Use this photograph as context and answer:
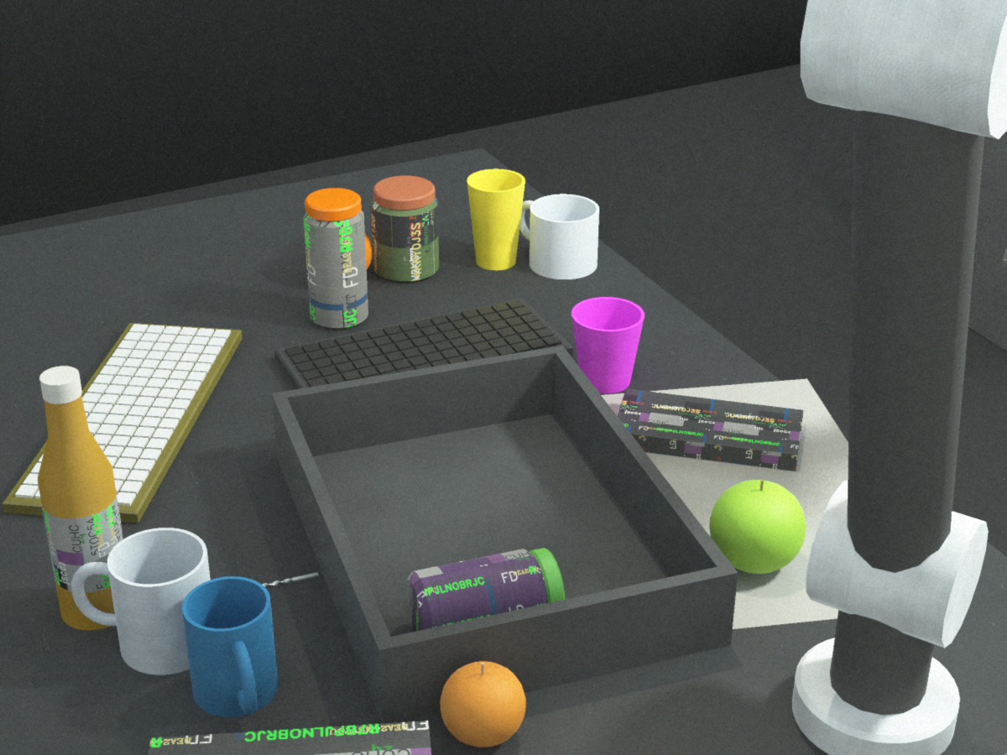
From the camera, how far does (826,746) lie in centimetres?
118.9

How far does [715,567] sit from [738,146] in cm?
282.7

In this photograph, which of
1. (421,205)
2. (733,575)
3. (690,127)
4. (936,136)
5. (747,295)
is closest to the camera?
(936,136)

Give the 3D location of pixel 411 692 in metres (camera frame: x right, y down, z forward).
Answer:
(-0.071, 0.244, 1.215)

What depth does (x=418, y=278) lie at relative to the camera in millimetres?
1876

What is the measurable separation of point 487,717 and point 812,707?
248 mm

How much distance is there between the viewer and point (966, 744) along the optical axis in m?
1.206

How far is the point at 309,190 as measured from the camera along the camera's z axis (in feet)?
6.967

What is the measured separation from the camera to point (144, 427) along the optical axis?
1.567 m

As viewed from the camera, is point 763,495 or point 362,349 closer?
point 763,495

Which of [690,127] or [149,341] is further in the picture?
[690,127]

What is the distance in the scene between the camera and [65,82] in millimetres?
3467

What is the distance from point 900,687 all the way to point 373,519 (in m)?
0.514

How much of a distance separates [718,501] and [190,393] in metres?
0.576

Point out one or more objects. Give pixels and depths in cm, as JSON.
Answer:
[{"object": "jar", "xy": [404, 229], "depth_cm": 184.0}]

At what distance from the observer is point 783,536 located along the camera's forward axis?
134.7cm

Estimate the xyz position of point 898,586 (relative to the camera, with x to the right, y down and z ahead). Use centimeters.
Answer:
(28.0, 14.8, 110.9)

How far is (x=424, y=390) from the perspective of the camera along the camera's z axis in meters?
1.551
